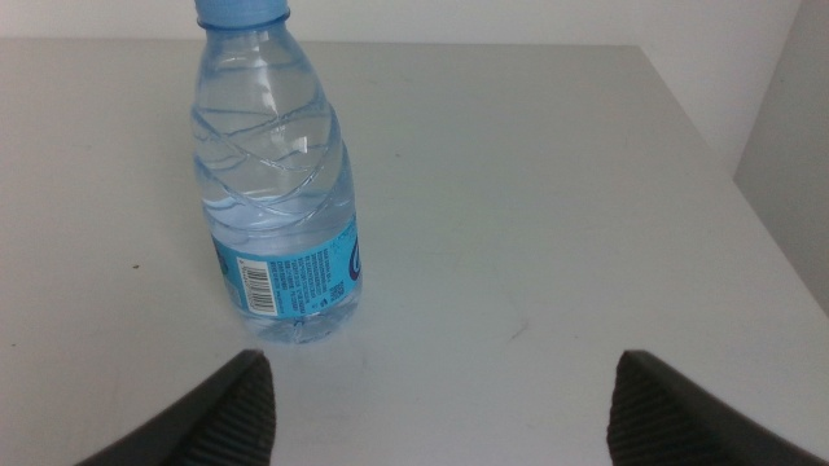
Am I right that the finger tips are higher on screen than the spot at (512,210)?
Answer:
No.
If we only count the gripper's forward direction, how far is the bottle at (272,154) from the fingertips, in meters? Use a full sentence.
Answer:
Measured along the approach axis, the fingertips are short of the bottle at (272,154) by 0.118 meters.
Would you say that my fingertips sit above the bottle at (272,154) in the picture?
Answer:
No.
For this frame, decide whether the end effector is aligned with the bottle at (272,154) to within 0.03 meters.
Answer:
No
